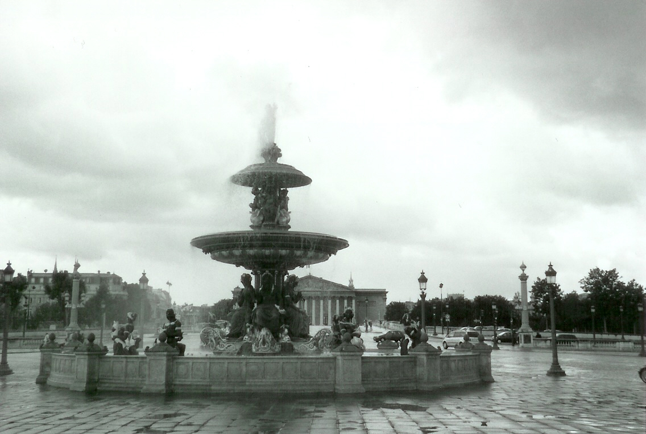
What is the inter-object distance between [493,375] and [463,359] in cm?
481

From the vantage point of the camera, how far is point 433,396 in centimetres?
1362

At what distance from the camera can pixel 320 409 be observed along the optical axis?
11.6 metres

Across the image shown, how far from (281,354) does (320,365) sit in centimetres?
410

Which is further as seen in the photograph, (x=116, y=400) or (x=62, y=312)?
(x=62, y=312)

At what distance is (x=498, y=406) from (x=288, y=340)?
7912 millimetres

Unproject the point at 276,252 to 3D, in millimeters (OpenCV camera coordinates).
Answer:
(-1411, 1065, 19531)

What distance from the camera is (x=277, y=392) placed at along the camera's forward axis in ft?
45.1

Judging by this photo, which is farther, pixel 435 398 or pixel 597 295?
pixel 597 295

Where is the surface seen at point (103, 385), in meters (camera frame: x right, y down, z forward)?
(-5.08, 3.89, 14.81)

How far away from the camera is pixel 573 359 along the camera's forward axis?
34.2m

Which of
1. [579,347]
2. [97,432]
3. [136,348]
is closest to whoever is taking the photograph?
[97,432]

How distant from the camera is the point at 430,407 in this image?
39.1 feet

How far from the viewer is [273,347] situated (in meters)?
18.2

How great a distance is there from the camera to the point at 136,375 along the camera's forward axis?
14.5m

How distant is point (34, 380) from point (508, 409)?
13491mm

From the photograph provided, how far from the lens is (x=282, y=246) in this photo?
19344 millimetres

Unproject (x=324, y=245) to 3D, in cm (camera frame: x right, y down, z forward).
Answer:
(6, 87, 1977)

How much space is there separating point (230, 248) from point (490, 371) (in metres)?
8.33

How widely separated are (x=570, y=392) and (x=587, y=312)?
209 ft

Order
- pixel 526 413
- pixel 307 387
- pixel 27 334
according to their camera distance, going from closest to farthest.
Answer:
pixel 526 413 → pixel 307 387 → pixel 27 334

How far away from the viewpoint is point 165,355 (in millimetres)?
13969

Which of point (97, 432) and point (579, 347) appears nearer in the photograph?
point (97, 432)
